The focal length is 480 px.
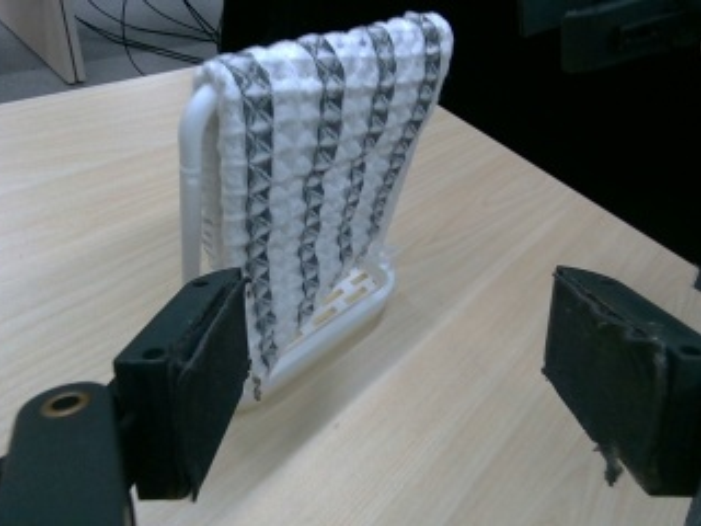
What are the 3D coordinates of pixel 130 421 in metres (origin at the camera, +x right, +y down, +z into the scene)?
(-0.029, 0.021, 0.063)

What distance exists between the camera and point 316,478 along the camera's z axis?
10.24 inches

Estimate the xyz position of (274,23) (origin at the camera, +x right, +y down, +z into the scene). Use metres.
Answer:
(-0.223, -0.709, 1.405)

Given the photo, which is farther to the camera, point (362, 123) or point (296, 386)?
point (296, 386)

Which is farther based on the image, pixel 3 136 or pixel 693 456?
pixel 3 136

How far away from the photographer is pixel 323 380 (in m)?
0.30

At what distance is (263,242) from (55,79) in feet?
5.69

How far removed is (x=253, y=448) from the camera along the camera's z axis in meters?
0.26

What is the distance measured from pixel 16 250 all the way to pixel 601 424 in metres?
0.36

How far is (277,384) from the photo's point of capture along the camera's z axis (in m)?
0.28

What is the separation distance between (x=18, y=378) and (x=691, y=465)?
304 millimetres

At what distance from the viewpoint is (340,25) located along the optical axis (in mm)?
1350

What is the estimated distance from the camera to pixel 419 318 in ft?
1.17

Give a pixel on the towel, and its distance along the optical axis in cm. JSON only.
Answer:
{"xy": [336, 165], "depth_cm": 20.6}

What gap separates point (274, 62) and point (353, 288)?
0.21 m

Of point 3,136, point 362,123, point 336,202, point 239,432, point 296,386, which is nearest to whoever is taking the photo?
point 362,123

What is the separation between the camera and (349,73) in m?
0.18

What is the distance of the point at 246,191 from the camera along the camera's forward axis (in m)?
0.16
